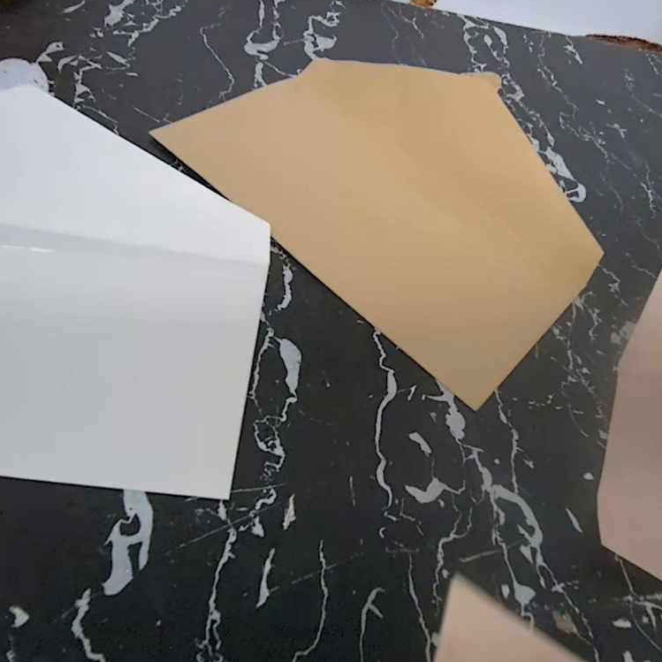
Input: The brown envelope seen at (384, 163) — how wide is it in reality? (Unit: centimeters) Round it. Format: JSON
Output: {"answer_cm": 21}
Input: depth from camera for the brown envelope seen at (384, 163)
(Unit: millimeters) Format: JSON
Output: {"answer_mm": 338}
